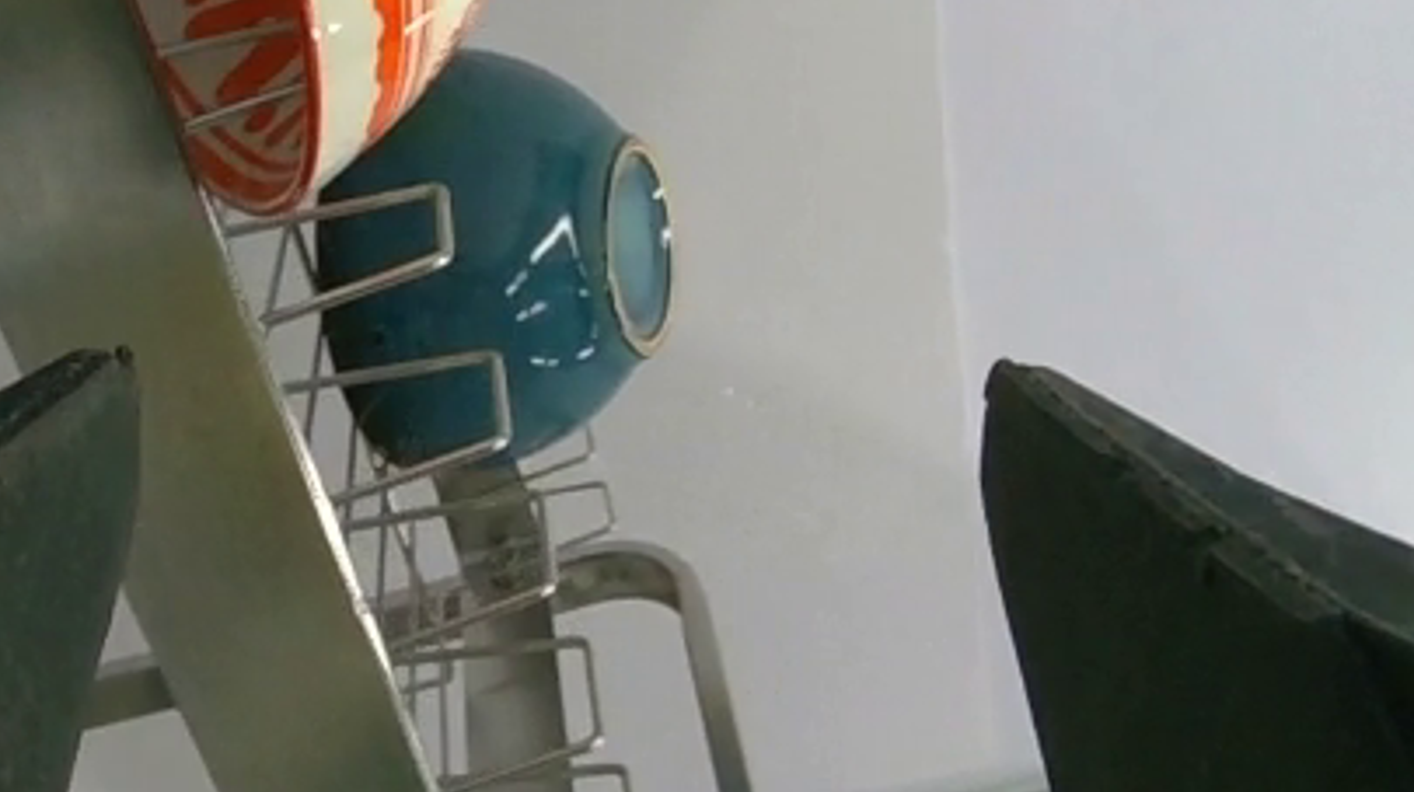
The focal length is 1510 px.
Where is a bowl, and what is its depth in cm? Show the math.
Pixel: (542, 294)
Endpoints: (354, 413), (626, 133)
Size in pixels = √((626 − 354)² + (413 − 133)²) = 390 px
Actual size ≈ 10.3 cm
Depth = focal length × actual size / size in pixels = 1510 × 10.3 / 390 = 39.9 cm
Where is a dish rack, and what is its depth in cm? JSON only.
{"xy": [389, 682], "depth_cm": 21.5}
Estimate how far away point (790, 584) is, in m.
0.89
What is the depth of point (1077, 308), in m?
0.79
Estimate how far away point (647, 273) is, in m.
0.42
